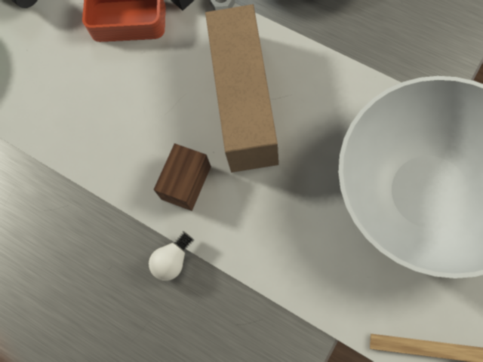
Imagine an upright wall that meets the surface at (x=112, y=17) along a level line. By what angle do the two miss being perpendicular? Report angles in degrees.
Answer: 0
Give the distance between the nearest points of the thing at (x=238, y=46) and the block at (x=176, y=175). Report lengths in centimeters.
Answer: 1.5
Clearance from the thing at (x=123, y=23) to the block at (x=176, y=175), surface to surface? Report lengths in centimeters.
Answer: 11.0
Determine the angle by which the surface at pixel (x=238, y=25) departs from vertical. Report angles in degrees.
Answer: 90
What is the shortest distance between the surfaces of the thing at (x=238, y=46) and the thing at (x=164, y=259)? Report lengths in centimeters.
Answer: 6.0
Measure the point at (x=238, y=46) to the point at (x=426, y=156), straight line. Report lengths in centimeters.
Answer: 16.6
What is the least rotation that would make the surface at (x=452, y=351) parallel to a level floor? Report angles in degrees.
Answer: 0
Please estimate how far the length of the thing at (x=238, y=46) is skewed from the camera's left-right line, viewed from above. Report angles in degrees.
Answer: 82
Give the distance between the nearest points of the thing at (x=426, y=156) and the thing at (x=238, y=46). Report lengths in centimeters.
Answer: 4.4
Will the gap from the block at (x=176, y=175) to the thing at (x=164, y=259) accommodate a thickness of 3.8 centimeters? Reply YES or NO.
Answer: NO.
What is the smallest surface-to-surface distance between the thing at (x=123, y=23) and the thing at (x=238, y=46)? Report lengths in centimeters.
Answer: 4.4
